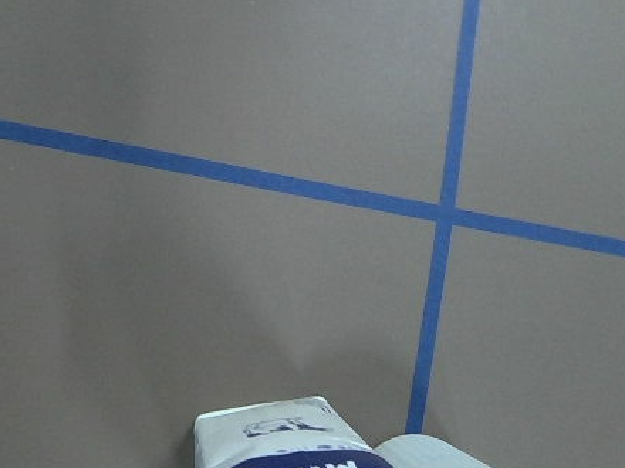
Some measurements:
Prompt: Please determine how far apart the point at 124,214 and the point at 604,179 are. [cm] Digits only.
Response: 28.6

Prompt: How far off is the point at 159,112 from whoever took this picture? [cm] Digits only.
Response: 35.9

Prompt: How far does the camera sit from the point at 264,322? [cm] Digits only.
Response: 36.6

Prompt: How far from the camera would you say the point at 622,195 is? [cm] Digits only.
Response: 41.6

Prompt: For this image, is the point at 448,426 less than 30cm away from the camera? Answer yes or no.
Response: no

Prompt: Length of the straight line joining the point at 493,31 and the point at 448,426? [cm] Digits only.
Response: 23.4

Prompt: How far are the point at 159,112 and the point at 622,195 from each other? [cm] Digits only.
Response: 28.2

